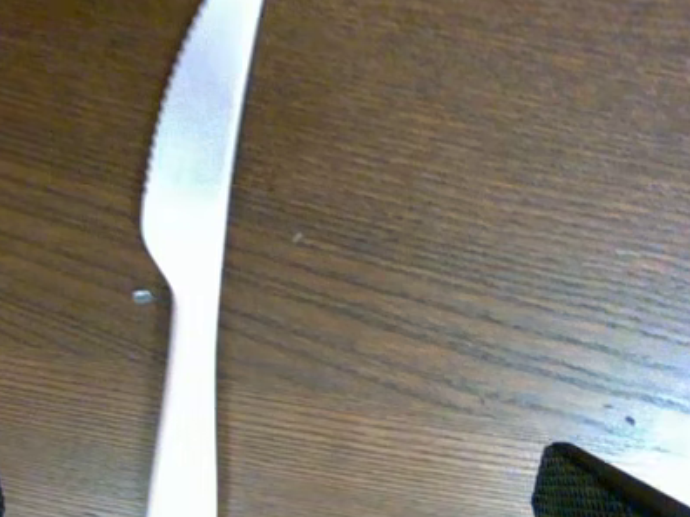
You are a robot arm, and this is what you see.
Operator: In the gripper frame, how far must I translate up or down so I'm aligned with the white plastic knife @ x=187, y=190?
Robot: up 2.8 cm
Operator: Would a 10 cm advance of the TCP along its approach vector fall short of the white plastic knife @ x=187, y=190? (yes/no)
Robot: no
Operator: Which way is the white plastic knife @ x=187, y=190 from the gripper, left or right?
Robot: left
